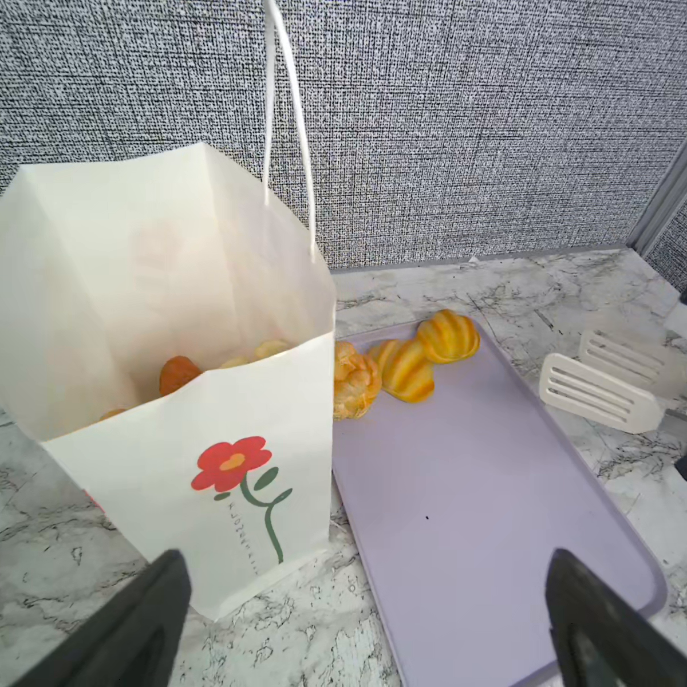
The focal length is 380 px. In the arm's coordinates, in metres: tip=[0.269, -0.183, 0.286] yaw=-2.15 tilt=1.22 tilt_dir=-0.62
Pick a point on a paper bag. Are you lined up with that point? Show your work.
Paper bag: pixel (185, 476)
Going straight down, the gripper lands at: (321, 679)
Offset right in the image ~ -0.070 m
Offset up in the image ~ 0.049 m
Image right, in the arm's axes = (cos(yaw), sin(yaw)) = (cos(-2.15), sin(-2.15)) = (-0.547, -0.837)
Image up, in the arm's axes = (-sin(yaw), cos(yaw)) = (0.837, -0.547)
Move = offset right * image right + offset up * image up = -0.070 * (-0.547, -0.837) + 0.049 * (0.837, -0.547) = (0.079, 0.032) m
New position = tip + move = (0.269, -0.183) + (0.079, 0.032) = (0.348, -0.151) m
Distance to move = sqrt(0.079**2 + 0.032**2) = 0.085 m
Lined up (within 0.02 m)? 0.085 >= 0.02, so no
